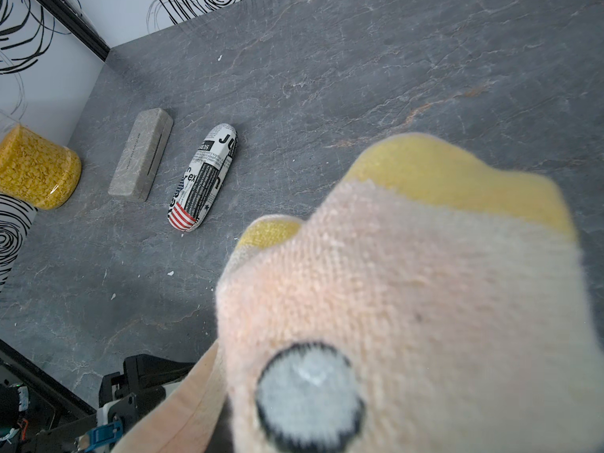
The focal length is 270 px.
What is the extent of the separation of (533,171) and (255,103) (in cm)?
34.6

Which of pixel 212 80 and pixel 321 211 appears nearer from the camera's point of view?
pixel 321 211

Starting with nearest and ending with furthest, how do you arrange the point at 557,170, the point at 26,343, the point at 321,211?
the point at 321,211 → the point at 557,170 → the point at 26,343

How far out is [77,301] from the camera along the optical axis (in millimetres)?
413

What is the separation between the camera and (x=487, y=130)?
290 millimetres

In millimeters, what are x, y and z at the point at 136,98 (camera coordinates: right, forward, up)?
(-368, 546, 265)

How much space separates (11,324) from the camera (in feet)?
1.495

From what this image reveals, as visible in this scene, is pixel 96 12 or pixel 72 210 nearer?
pixel 72 210

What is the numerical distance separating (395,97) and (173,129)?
0.373 meters

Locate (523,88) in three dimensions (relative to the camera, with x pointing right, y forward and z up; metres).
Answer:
(0.217, 0.292, 0.129)

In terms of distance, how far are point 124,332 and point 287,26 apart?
1.717ft

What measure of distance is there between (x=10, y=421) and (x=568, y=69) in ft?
2.630

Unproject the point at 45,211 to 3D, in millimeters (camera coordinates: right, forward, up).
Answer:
(-585, 537, 32)

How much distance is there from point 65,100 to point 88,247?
466 millimetres

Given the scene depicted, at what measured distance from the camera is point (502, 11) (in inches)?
12.82

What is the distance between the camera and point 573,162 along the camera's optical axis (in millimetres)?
260

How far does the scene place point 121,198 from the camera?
1.386ft

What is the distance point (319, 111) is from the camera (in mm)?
368

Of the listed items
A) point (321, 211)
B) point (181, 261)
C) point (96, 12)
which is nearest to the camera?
point (321, 211)

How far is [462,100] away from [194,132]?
385mm

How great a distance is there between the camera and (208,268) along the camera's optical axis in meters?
0.347

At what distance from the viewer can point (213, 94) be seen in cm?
45.8

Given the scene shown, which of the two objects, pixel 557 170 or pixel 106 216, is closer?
pixel 557 170
